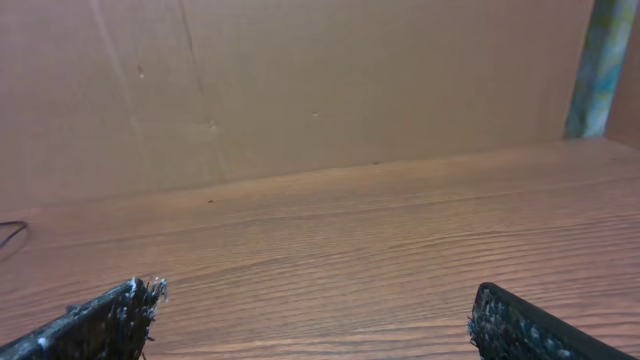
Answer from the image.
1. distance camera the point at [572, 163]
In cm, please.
53.5
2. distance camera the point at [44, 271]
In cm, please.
44.9
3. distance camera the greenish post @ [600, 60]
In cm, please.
57.1
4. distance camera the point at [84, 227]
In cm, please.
55.1
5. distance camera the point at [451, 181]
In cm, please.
53.1
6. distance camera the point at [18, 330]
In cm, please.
35.4
